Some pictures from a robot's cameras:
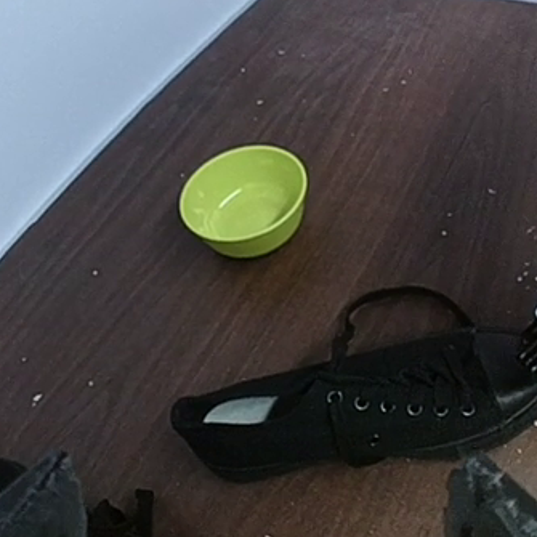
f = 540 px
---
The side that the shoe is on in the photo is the right.
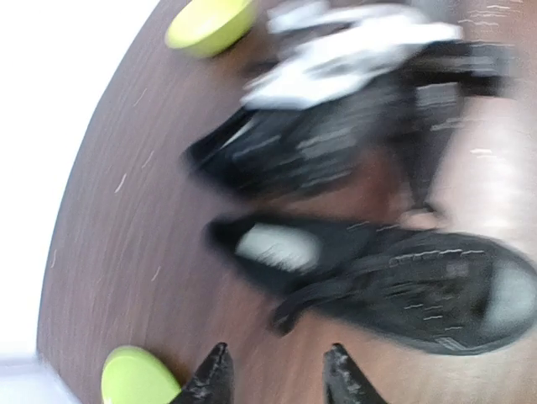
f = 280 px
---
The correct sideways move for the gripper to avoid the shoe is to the left.
